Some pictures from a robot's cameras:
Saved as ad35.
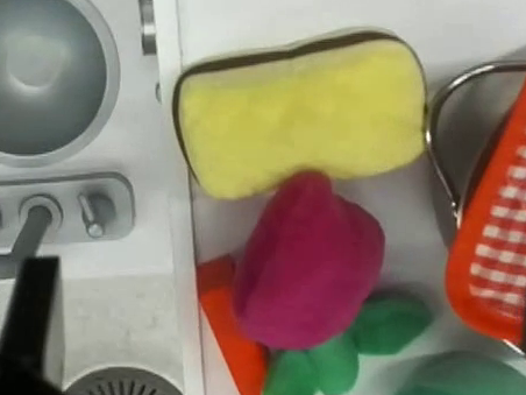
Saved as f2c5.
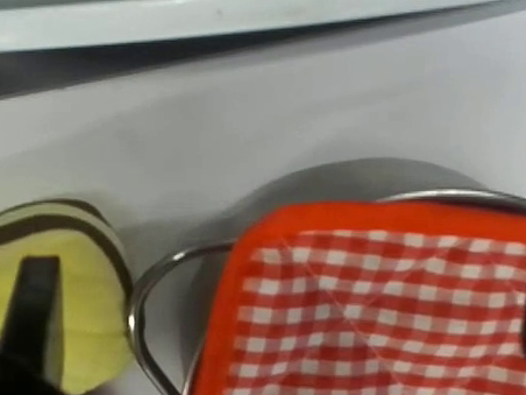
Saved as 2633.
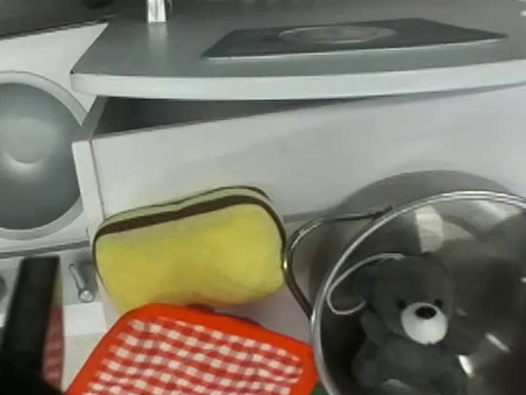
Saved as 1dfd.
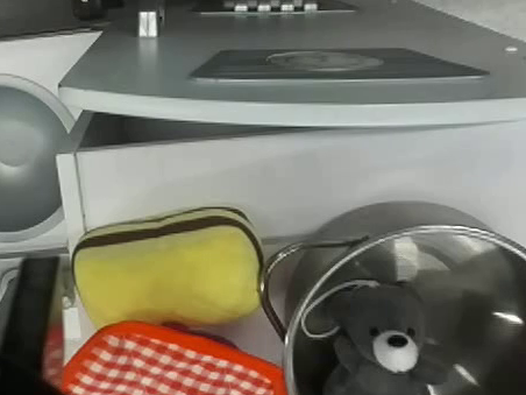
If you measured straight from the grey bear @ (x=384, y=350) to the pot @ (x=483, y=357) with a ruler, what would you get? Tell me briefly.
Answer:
Roughly 2.1in in a straight line.
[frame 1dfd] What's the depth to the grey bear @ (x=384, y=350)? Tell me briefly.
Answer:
The camera is 15.4in from the grey bear @ (x=384, y=350).
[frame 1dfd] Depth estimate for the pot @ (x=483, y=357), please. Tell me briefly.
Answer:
Maybe 16.3in.
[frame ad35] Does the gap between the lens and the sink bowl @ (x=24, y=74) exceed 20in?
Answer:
Yep.
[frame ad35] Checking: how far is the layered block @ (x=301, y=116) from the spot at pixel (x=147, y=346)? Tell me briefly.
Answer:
Approximately 40.2in.
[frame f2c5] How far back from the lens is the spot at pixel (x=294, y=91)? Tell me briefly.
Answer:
Depth: 9.8in.
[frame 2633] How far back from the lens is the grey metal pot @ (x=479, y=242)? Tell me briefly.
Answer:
It's 16.5in away.
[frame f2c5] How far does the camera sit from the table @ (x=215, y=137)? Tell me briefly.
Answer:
9.8in from the camera.
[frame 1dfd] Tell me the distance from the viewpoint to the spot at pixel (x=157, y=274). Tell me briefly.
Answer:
14.6in.
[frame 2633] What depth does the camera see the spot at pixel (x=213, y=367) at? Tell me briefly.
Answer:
I'd estimate 14.5in.
